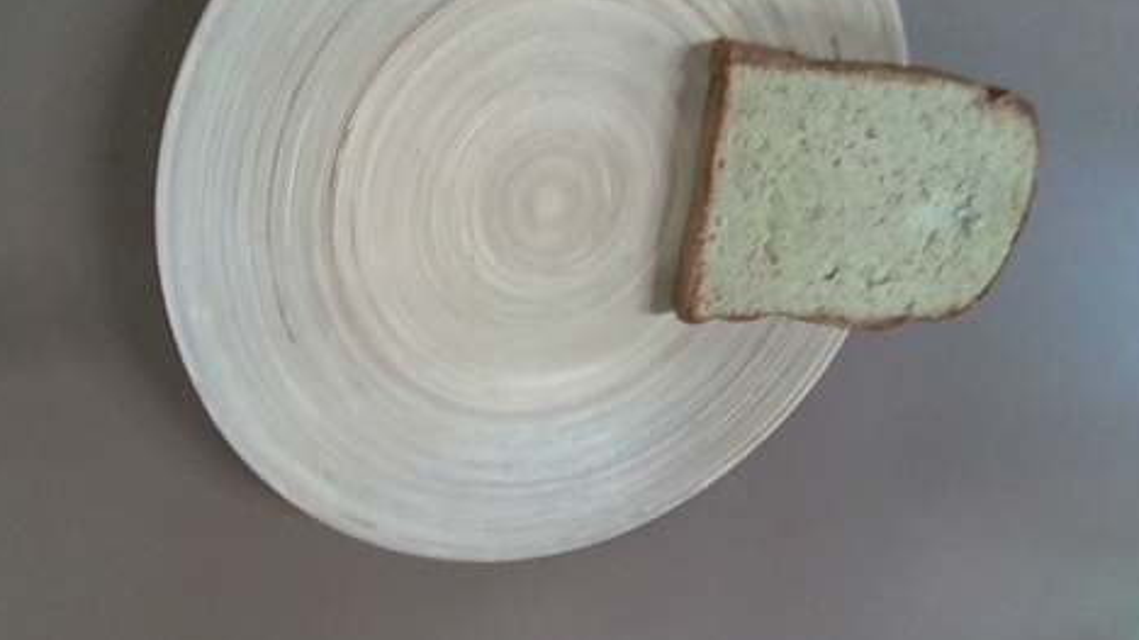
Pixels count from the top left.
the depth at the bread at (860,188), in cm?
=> 38.5 centimetres.
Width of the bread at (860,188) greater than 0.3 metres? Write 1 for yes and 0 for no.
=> 0
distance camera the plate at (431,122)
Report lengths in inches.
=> Maybe 13.5 inches.
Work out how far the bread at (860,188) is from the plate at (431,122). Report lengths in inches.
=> That's roughly 6.9 inches.
